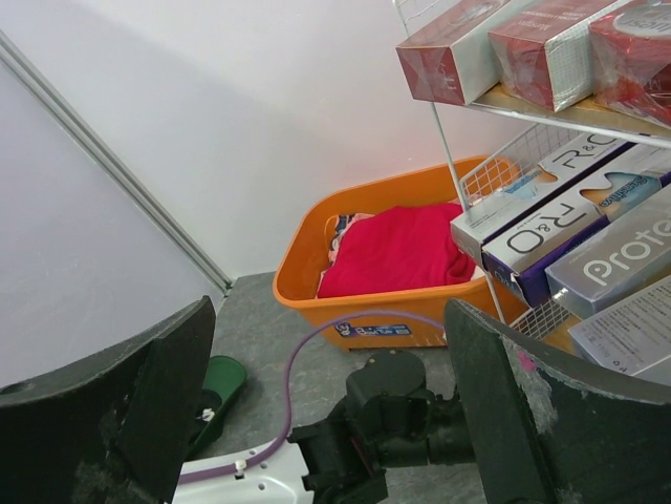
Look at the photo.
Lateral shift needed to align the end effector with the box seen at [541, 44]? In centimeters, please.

Looks like 10.0 cm to the right.

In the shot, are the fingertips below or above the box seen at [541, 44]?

In the shot, the fingertips are below the box seen at [541, 44].

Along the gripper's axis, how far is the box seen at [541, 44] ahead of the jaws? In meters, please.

0.116 m ahead.

